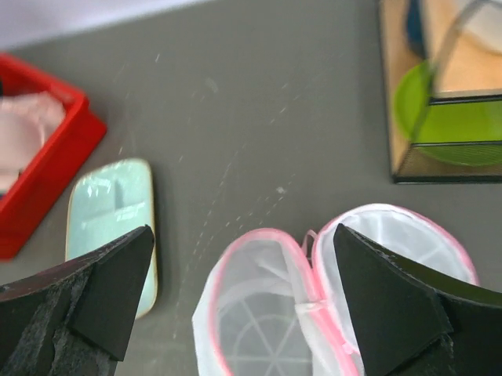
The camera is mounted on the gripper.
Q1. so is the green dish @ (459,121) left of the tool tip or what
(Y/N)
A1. N

